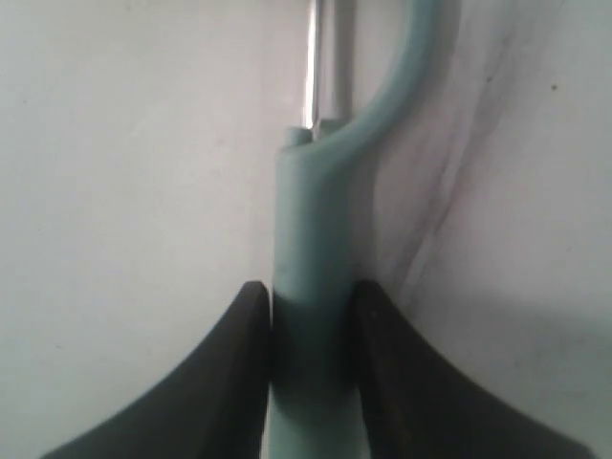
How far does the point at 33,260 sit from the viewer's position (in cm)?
14.2

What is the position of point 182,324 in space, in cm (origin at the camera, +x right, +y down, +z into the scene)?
(-3.5, 3.3, 13.5)

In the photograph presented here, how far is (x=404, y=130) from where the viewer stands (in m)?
0.115

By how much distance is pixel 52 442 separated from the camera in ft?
0.507

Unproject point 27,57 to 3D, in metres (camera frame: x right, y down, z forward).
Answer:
(-0.075, -0.041, 0.129)

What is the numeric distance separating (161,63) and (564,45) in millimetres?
94

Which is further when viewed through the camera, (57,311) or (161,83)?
(57,311)

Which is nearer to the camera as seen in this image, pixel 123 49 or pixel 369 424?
pixel 369 424

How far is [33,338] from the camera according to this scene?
0.148 m

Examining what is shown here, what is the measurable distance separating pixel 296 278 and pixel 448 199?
42mm

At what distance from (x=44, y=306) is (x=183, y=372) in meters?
0.088

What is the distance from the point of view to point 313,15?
0.364ft

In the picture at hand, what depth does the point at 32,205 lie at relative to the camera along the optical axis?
0.138 meters

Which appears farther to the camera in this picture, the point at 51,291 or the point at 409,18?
the point at 51,291

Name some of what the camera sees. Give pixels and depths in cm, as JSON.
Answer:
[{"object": "peeler", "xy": [311, 230], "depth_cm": 11.2}]

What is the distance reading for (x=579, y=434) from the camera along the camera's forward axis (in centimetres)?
11.5

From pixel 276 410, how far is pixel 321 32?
0.090m

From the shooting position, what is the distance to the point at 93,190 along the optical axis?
0.133 m
